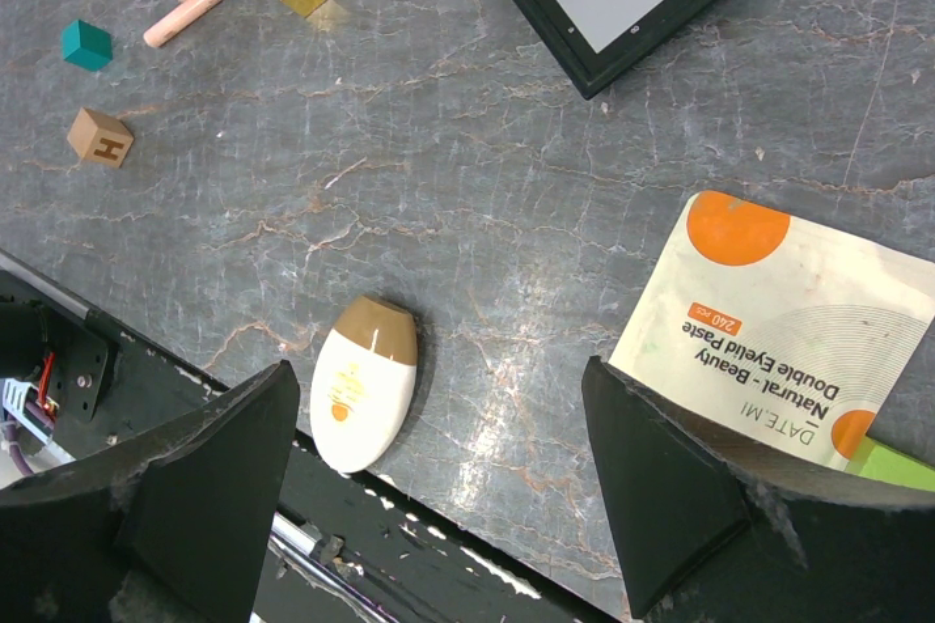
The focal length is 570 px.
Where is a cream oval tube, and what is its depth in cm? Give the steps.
Pixel: (364, 373)
Edge pixels: (336, 470), (387, 302)
Apparent span = √((387 - 336)² + (470 - 302)²) = 176 px
Actual span ≈ 10.0 cm
Distance from the camera = focal length · actual span / apparent span = 570 · 10.0 / 176 = 32.4 cm
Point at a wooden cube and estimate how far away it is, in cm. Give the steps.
Pixel: (98, 138)
Edge pixels: (89, 160), (110, 117)
Apparent span = √((110 - 89)² + (160 - 117)²) = 48 px
Actual span ≈ 3.8 cm
Distance from the camera = focal length · actual span / apparent span = 570 · 3.8 / 48 = 45.1 cm
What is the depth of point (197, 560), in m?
0.088
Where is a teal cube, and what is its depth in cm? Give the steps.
Pixel: (87, 41)
Edge pixels: (78, 66), (94, 27)
Apparent span = √((94 - 78)² + (66 - 27)²) = 42 px
Actual span ≈ 3.4 cm
Distance from the camera = focal length · actual span / apparent span = 570 · 3.4 / 42 = 46.1 cm
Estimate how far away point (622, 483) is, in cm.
11.7
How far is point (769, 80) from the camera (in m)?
0.240
